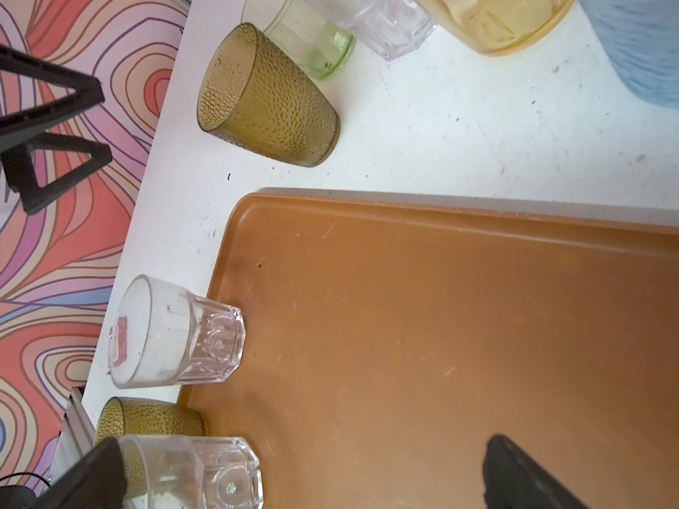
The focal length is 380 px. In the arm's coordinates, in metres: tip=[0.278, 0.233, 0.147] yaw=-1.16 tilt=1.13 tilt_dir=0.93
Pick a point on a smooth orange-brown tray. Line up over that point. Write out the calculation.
Smooth orange-brown tray: pixel (657, 354)
Where the gripper would land: (495, 441)
Gap right in the picture ≈ 0.067 m
Gap up in the picture ≈ 0.030 m
Picture right, in the arm's axes = (cos(yaw), sin(yaw)) = (cos(-1.16), sin(-1.16)) = (0.399, -0.917)
Picture up, in the arm's axes = (-sin(yaw), cos(yaw)) = (0.917, 0.399)
Move = gap right × picture right + gap up × picture up = 0.067 × (0.399, -0.917) + 0.030 × (0.917, 0.399) = (0.054, -0.049) m
Target = tip + move = (0.278, 0.233) + (0.054, -0.049) = (0.332, 0.184) m
Length of the move = √(0.054² + (-0.049)²) = 0.073 m
Lined up to begin with (within 0.02 m)? 0.073 ≥ 0.02, so no
